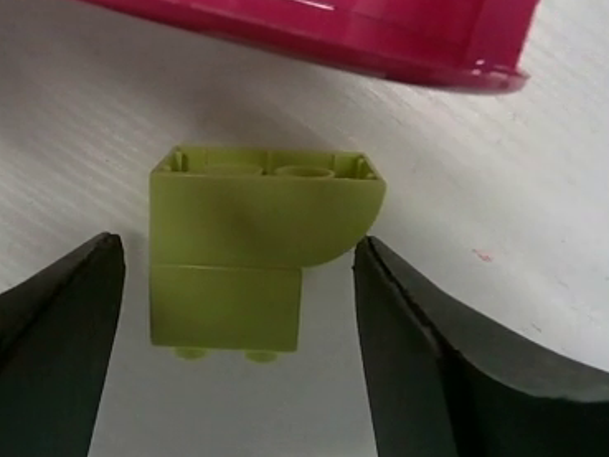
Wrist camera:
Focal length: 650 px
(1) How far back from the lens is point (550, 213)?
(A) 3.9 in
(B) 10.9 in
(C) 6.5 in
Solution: (C)
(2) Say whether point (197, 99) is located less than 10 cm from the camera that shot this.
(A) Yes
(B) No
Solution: (B)
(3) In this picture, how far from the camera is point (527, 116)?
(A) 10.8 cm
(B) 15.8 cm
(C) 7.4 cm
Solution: (B)
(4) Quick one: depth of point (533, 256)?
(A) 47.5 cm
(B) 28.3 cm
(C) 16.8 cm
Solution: (C)
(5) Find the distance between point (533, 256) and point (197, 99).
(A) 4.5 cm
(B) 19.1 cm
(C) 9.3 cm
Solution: (C)
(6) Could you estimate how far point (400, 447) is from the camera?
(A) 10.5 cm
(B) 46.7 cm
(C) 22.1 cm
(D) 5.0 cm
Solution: (A)
